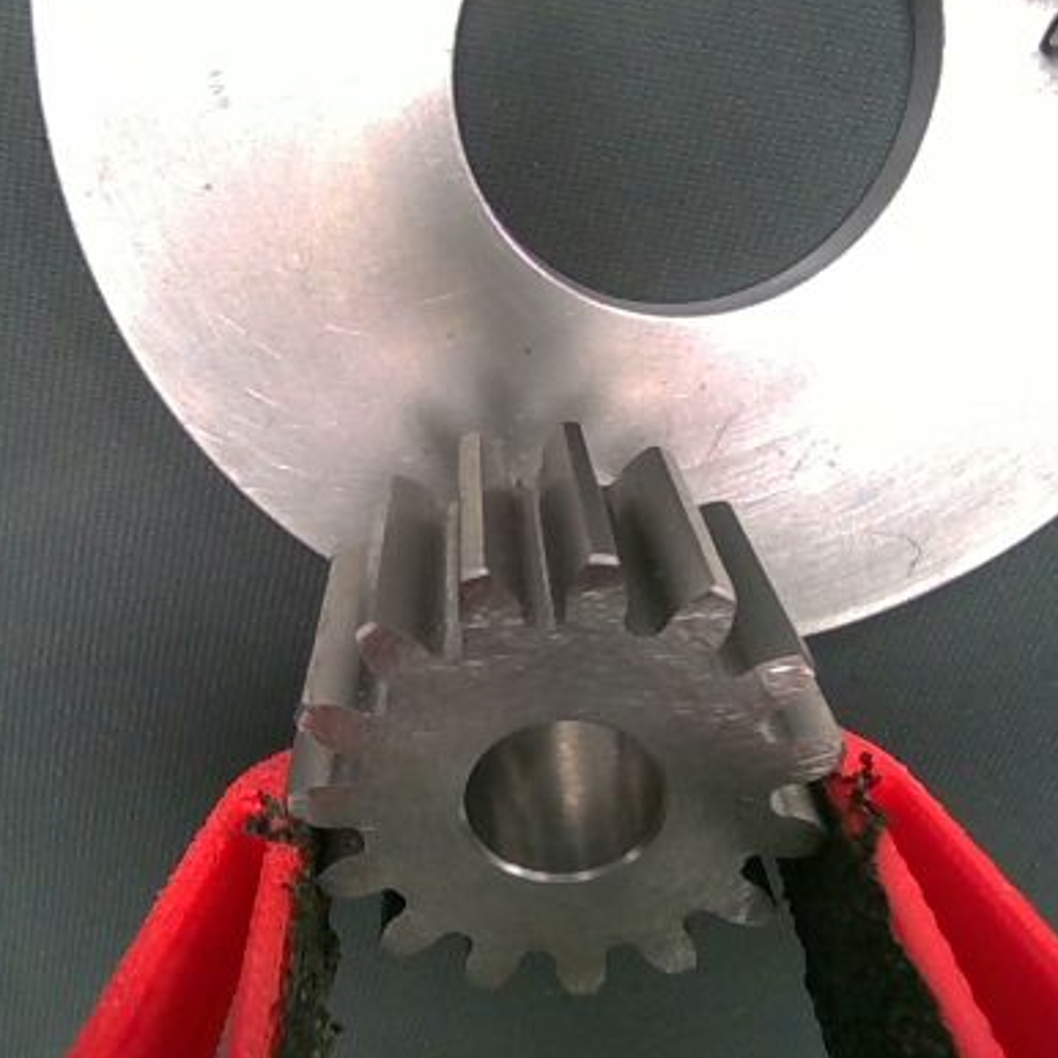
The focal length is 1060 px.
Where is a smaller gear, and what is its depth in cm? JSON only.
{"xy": [560, 752], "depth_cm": 8.8}
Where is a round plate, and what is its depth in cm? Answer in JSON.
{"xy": [283, 245], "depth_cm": 11.3}
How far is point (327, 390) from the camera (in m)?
0.119
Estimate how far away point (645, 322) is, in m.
0.117
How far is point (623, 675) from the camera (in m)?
0.075
